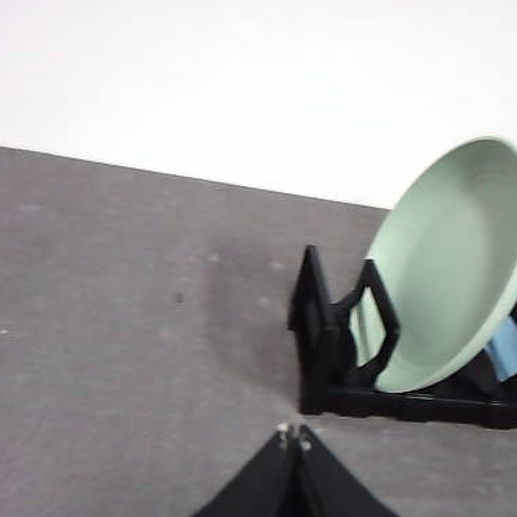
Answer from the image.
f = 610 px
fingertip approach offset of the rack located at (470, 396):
31.0 centimetres
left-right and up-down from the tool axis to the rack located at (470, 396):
Right by 13.7 centimetres / down by 14.8 centimetres
